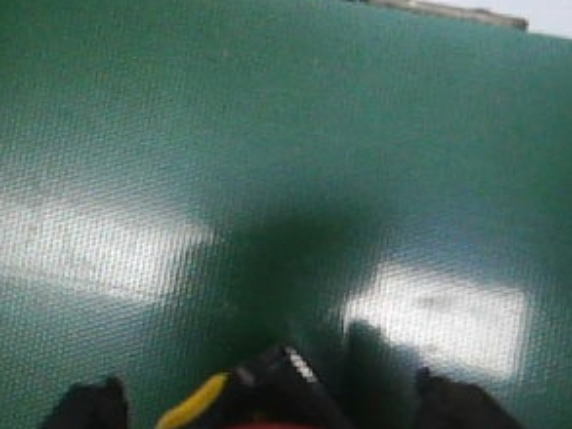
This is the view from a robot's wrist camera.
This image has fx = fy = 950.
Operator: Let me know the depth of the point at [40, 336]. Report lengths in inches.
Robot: approximately 7.2 inches
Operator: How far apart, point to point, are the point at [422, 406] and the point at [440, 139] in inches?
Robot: approximately 2.9 inches
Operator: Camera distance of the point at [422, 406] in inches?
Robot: approximately 4.9 inches
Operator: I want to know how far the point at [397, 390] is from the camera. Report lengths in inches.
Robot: approximately 7.1 inches
